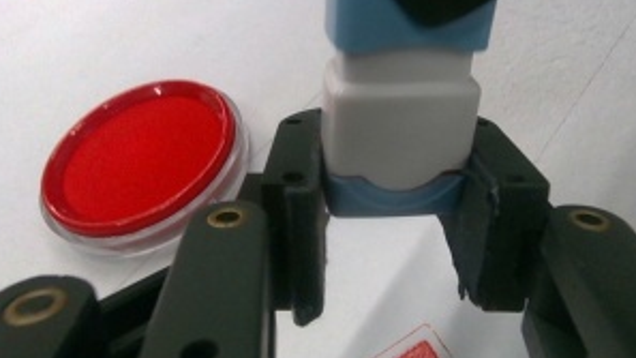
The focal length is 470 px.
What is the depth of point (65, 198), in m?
0.17
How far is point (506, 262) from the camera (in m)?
0.08
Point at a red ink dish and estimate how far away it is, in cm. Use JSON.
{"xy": [148, 161], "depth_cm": 17.4}
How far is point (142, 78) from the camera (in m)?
0.23
